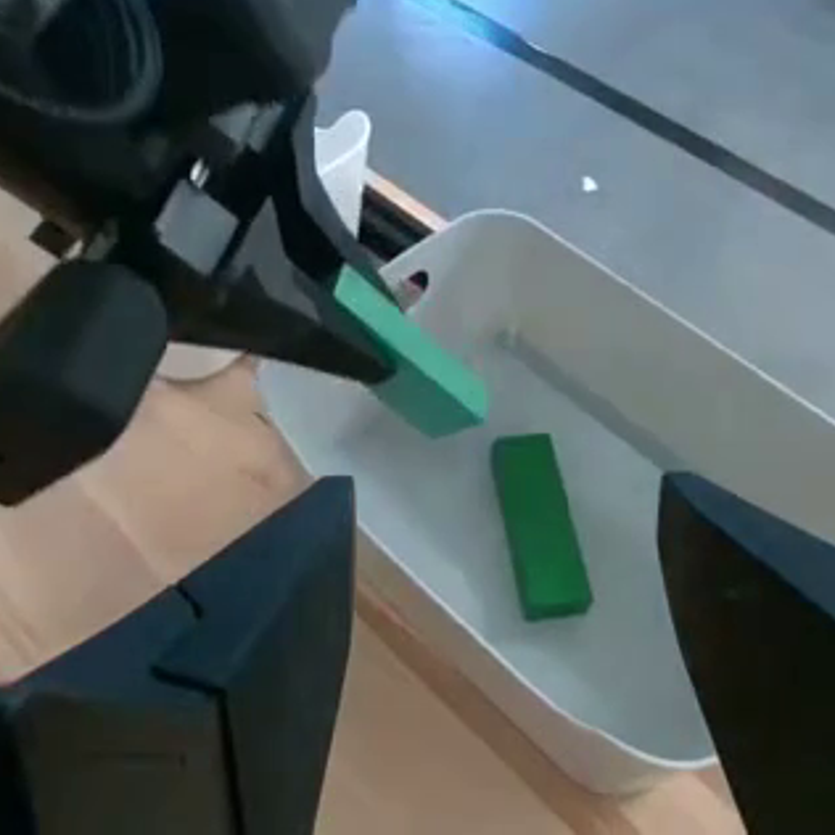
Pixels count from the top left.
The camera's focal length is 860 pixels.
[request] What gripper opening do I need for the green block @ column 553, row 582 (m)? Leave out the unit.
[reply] 0.028
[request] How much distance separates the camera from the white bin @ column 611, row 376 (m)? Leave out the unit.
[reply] 0.370
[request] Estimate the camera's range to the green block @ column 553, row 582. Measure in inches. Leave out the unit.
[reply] 12.8
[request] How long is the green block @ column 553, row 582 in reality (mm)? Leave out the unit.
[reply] 76
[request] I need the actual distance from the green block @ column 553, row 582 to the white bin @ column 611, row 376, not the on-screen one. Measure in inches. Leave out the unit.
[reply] 3.7
